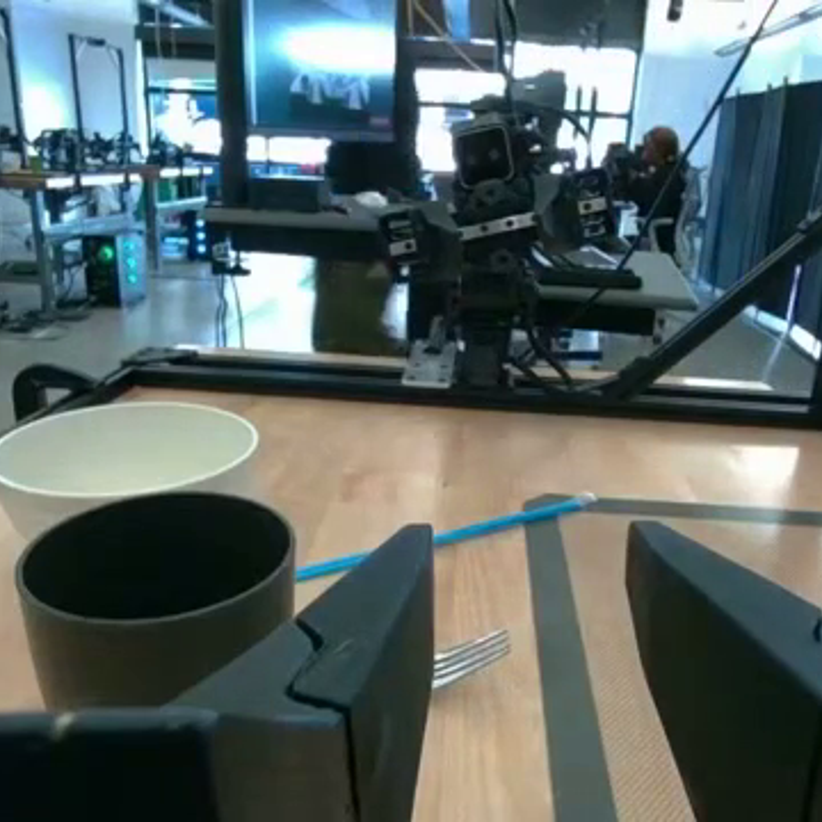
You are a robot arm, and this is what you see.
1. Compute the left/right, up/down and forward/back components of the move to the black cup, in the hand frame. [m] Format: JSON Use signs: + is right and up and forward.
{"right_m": -0.113, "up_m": -0.081, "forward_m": 0.119}
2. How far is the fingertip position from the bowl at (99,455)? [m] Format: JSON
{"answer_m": 0.421}
